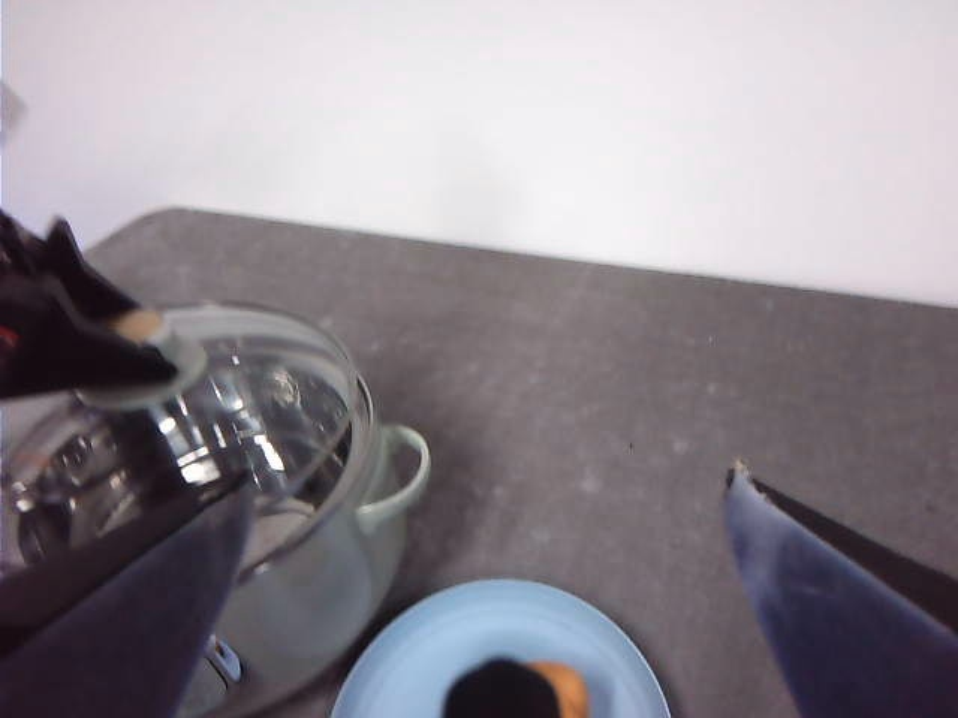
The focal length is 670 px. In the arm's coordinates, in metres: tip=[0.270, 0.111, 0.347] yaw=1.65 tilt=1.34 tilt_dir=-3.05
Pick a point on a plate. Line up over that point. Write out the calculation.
Plate: at (467, 624)
Going straight down, the gripper lands: below the image
Offset right in the image: about -0.023 m
Offset up in the image: about 0.177 m
Image right, in the arm's axes = (cos(yaw), sin(yaw)) = (cos(1.65), sin(1.65)) = (-0.079, 0.997)
Image up, in the arm's axes = (-sin(yaw), cos(yaw)) = (-0.997, -0.079)
Move = offset right * image right + offset up * image up = -0.023 * (-0.079, 0.997) + 0.177 * (-0.997, -0.079) = (-0.175, -0.037) m
Goal = tip + move = (0.270, 0.111) + (-0.175, -0.037) = (0.095, 0.074) m
Length of the move = sqrt((-0.175)^2 + (-0.037)^2) = 0.179 m
Lined up before moving (within 0.02 m)? 0.179 >= 0.02, so no
